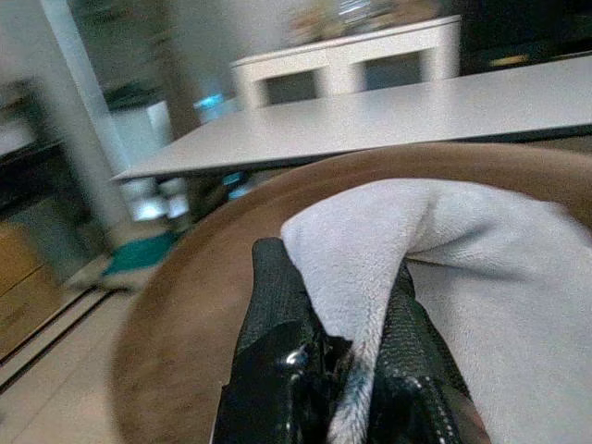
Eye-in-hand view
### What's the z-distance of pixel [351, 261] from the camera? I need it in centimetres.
6.5 cm

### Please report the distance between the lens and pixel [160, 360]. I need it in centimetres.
47.3 cm

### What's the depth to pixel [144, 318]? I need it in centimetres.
49.8 cm

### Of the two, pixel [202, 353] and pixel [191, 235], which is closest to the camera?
pixel [202, 353]

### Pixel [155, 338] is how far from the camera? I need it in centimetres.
48.4 cm

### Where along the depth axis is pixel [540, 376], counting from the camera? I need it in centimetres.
8.6 cm

